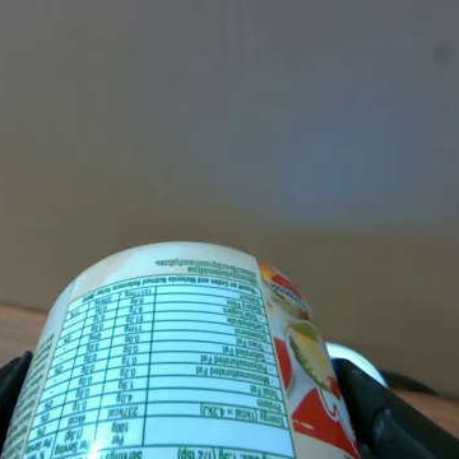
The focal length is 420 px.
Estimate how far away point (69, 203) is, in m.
0.269
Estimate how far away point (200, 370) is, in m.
0.064
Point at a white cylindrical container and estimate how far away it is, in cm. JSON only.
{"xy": [181, 371], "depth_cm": 6.4}
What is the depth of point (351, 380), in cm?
8.1
